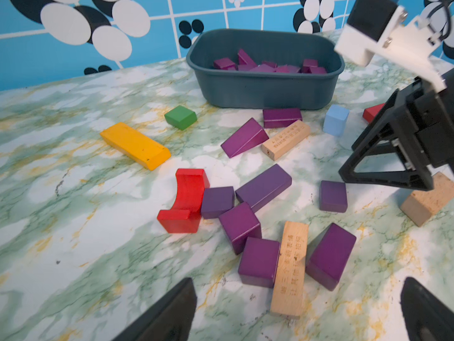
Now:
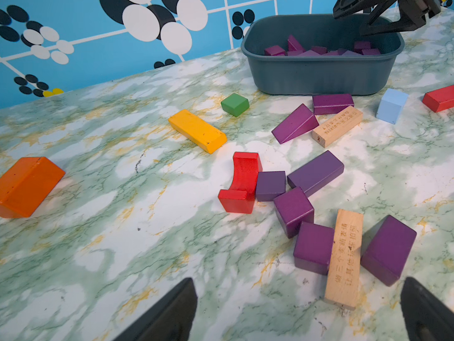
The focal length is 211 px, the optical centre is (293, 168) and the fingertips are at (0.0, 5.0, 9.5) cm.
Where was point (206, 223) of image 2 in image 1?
[144, 248]
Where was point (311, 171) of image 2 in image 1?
[259, 184]
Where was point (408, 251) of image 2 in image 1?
[348, 255]
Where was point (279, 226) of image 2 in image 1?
[226, 243]
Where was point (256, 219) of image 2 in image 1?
[202, 237]
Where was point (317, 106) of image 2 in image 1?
[267, 119]
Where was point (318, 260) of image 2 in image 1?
[263, 275]
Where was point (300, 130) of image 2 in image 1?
[250, 143]
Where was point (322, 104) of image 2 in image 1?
[272, 118]
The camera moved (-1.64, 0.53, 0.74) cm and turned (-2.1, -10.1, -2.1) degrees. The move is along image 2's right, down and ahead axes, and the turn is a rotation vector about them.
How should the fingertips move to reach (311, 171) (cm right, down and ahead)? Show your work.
Same point in image 1: (259, 184)
Lens distortion: small
Without the rotation = (259, 184) rotated by (2.1, 10.1, 2.1) degrees = (296, 176)
Shift in x = 296 - 311 = -15 px
Pixels from centre = 296 - 293 = 3 px
Depth = (focal length * move right - pixels from centre * move ahead) / shift = (211 * (-1.64) - 3 * 0.74) / (-15) = (-346.04 - 2.22) / (-15) = -348.26 / (-15) = 23.2 cm
Right of the camera ≈ 1.9 cm
Down from the camera ≈ 0.2 cm
From the fingertips = (right, down, depth) - fingertips = (1.9, 0.2, 23.2) - (0.0, 5.0, 9.5) = (1.9, -4.8, 13.7) cm
Is that point where the fingertips would close? no
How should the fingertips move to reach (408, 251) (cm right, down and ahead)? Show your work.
Same point in image 1: (348, 255)
Lens distortion: small
Without the rotation = (348, 255) rotated by (2.1, 10.1, 2.1) degrees = (386, 254)
Shift in x = 386 - 408 = -22 px
Pixels from centre = 386 - 293 = 93 px
Depth = (focal length * move right - pixels from centre * move ahead) / shift = (211 * (-1.64) - 93 * 0.74) / (-22) = (-346.04 - 68.82) / (-22) = -414.86 / (-22) = 18.9 cm
Right of the camera ≈ 10.3 cm
Down from the camera ≈ 6.9 cm
From the fingertips = (right, down, depth) - fingertips = (10.3, 6.9, 18.9) - (0.0, 5.0, 9.5) = (10.3, 1.9, 9.4) cm
Is that point where the fingertips would close? no
